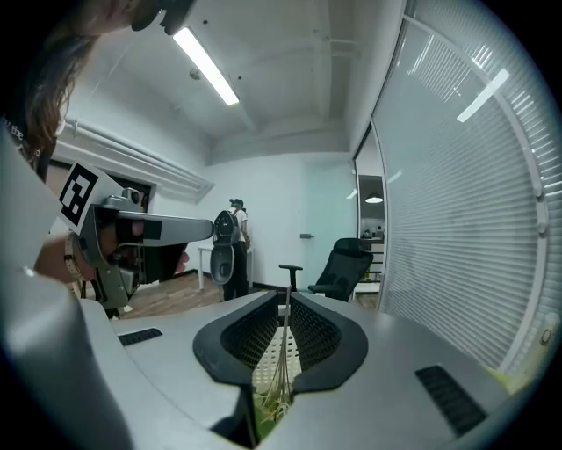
Estimate the camera's range to point (189, 263). Answer in m. Just the number. 2.42
If you measured straight from point (287, 142) to the person located at (241, 216) with a ruler, what would you get (m)? Just the number. 1.70
Camera distance of the person located at (241, 216) (m)? Just the number. 1.69
depth check: point (350, 187) vs point (213, 200), which is farther point (213, 200)
depth of point (288, 274)
Answer in m. Just the number. 2.10
